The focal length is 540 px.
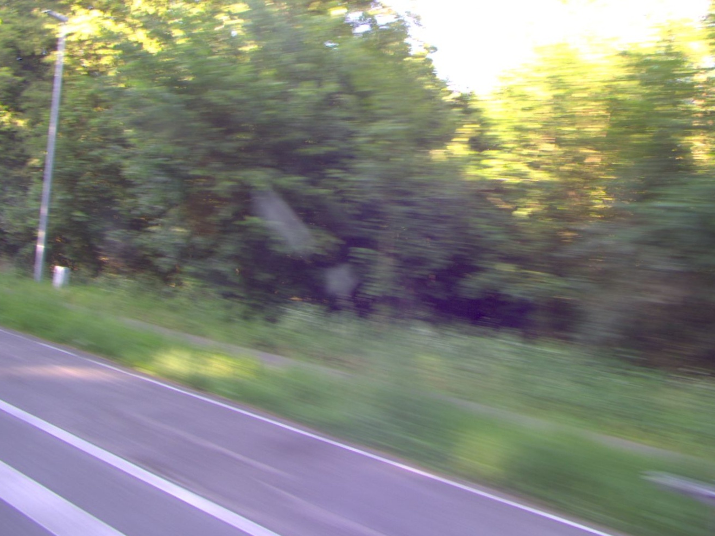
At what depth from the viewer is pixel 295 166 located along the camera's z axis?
569 inches

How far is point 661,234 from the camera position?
894 cm

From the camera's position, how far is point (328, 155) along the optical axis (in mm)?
12861

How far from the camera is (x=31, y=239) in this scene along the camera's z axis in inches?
872

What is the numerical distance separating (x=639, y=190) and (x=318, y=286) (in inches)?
331

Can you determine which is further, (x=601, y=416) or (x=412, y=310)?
(x=412, y=310)

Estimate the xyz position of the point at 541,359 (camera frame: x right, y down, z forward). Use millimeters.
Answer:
(3233, 1556, 9115)

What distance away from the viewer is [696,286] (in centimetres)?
855

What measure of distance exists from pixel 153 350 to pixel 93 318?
123 inches

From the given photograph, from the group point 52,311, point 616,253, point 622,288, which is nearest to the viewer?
point 616,253

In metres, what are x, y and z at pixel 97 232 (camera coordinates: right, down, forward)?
(-8.67, -1.12, 18.89)

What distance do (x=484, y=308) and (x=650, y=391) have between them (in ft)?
54.9

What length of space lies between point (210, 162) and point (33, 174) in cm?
982

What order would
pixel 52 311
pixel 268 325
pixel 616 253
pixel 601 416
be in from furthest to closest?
pixel 268 325 → pixel 52 311 → pixel 616 253 → pixel 601 416

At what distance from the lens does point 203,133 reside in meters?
12.5

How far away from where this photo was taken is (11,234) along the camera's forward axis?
21911 millimetres

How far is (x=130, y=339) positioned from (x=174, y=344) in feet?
2.26

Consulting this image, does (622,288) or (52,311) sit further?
(52,311)

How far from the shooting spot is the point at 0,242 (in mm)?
22857

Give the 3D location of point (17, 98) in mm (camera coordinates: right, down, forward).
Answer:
(-13723, -6595, 23316)

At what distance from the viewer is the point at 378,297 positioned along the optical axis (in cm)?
1242

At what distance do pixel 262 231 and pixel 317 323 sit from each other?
240 centimetres
